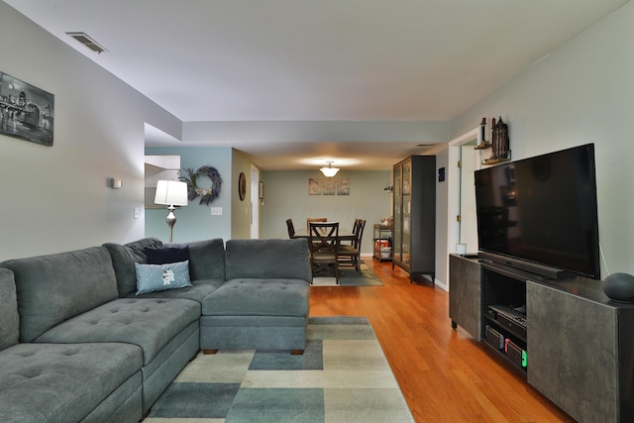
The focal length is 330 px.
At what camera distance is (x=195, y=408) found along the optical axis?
1.90 metres

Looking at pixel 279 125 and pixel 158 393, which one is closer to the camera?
pixel 158 393

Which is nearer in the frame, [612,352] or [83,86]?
[612,352]

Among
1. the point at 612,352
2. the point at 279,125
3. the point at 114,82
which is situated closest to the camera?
the point at 612,352

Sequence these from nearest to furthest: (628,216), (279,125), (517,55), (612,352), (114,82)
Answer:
(612,352), (628,216), (517,55), (114,82), (279,125)

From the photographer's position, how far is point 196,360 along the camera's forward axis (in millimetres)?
2525

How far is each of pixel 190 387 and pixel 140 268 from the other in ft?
3.57

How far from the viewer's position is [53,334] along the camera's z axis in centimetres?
186

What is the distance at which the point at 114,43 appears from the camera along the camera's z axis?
2482mm

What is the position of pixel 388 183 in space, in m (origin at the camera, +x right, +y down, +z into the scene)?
(1.80, -0.70, 8.39)

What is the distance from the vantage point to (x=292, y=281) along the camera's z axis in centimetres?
308

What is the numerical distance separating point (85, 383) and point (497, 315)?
8.51ft

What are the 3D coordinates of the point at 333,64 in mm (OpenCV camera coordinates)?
(137, -1231, 2809)

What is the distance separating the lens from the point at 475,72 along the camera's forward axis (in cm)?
296

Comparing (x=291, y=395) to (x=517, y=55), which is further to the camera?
(x=517, y=55)

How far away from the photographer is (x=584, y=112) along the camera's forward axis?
2.21 metres

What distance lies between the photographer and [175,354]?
2197mm

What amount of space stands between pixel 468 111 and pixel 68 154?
13.3ft

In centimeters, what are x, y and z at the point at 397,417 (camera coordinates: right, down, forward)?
(44, 113, 184)

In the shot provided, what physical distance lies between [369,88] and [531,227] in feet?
6.38

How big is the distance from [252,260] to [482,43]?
2.65m

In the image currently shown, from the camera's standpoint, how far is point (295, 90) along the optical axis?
3.44m

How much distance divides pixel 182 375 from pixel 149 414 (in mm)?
434
